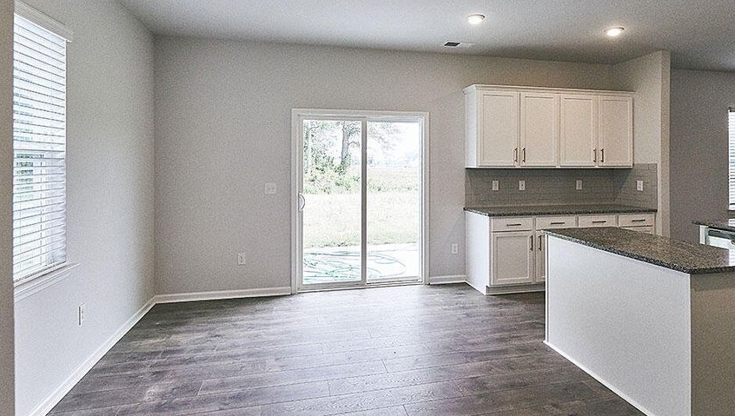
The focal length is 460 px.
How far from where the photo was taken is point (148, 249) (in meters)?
4.64

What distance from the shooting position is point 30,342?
2526mm

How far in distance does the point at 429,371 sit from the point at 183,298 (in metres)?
2.93

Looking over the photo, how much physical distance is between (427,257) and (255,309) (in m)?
2.03

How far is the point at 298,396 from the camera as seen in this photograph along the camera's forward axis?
109 inches

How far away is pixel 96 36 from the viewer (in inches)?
133

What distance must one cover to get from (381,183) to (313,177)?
2.58 ft

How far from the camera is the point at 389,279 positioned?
541cm

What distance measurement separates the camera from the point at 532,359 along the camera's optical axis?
320 cm

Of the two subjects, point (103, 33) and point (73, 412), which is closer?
point (73, 412)

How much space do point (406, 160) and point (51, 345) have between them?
375cm

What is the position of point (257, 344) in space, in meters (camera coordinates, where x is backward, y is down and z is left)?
(-3.62, 1.05, 0.84)

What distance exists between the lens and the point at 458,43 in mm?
4958

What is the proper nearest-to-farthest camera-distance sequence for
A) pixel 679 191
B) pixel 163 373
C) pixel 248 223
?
pixel 163 373 < pixel 248 223 < pixel 679 191

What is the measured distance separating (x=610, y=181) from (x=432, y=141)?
2467mm

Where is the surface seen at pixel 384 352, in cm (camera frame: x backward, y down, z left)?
(-341, 106, -13)

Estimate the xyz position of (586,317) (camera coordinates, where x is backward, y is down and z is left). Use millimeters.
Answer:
(-3009, 722, -1444)

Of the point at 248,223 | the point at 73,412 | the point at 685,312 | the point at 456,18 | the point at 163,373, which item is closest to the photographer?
the point at 685,312

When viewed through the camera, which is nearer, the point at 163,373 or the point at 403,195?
the point at 163,373

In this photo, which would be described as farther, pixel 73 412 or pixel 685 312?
pixel 73 412

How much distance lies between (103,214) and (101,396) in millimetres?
1332

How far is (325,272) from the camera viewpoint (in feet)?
17.3

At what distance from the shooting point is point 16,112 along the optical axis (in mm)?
2417
